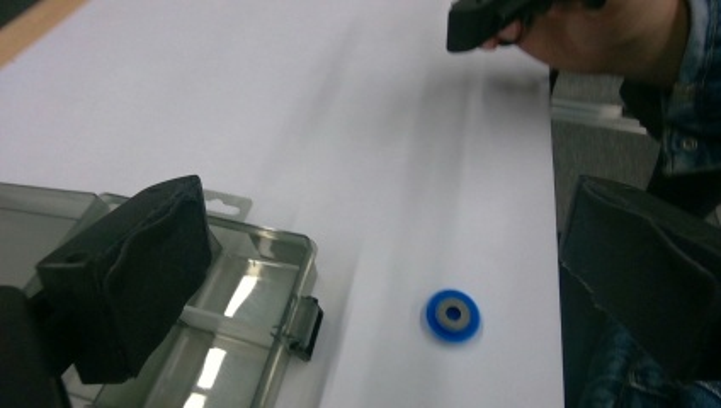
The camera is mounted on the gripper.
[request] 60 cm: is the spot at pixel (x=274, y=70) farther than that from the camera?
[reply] No
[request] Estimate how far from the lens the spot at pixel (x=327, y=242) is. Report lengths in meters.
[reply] 0.230 m
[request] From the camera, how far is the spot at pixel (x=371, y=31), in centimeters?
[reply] 36.9 cm
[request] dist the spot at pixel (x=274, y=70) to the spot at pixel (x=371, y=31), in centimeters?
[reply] 10.8 cm
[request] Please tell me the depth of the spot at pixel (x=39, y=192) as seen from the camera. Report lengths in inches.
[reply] 9.2 in
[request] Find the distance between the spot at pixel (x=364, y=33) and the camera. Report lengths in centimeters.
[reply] 36.8 cm
